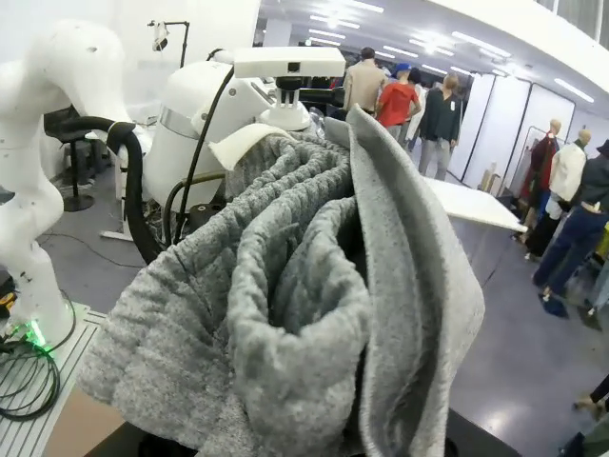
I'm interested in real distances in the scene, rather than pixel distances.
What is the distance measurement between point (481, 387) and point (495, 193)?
10.715 ft

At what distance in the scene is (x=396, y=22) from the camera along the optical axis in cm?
430.5

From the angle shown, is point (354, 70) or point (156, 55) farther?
point (354, 70)

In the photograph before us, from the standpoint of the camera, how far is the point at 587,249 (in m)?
2.365

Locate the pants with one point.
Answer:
(286, 315)

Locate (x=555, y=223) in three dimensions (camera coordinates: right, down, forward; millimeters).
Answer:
(2696, -153, 3025)

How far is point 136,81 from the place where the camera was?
228.0cm

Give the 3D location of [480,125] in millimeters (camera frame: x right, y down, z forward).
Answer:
(2782, -1782, 4794)

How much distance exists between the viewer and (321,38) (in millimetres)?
4501

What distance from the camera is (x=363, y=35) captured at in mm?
4491

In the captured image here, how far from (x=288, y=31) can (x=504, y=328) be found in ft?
15.230

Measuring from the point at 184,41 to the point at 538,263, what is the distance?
13.337 feet

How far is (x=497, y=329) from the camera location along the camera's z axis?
220.6cm

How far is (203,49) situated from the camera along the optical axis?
308.4cm

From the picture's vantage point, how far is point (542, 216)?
3.195 metres

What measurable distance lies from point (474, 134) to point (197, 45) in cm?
425.5

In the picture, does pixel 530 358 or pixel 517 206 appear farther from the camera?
pixel 517 206

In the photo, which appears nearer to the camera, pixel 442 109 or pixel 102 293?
pixel 102 293
